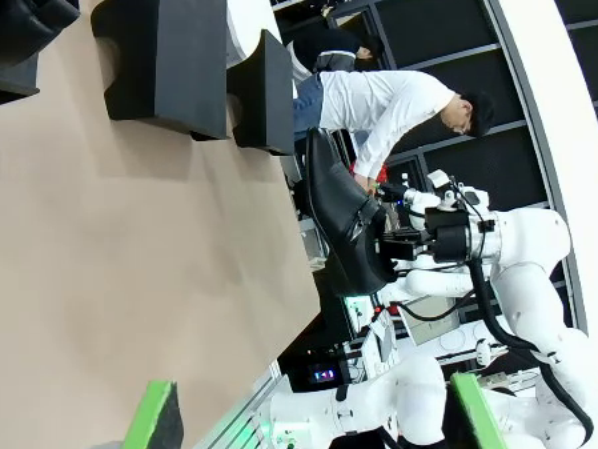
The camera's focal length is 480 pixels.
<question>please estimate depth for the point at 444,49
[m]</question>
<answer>~4.36 meters</answer>
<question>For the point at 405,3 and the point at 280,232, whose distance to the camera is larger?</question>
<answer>the point at 405,3</answer>
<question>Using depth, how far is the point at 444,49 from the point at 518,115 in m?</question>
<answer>~0.95 meters</answer>
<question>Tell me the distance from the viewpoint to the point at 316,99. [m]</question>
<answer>~2.38 meters</answer>
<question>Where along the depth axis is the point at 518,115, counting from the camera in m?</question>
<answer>~4.19 meters</answer>
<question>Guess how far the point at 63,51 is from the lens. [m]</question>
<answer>~0.48 meters</answer>
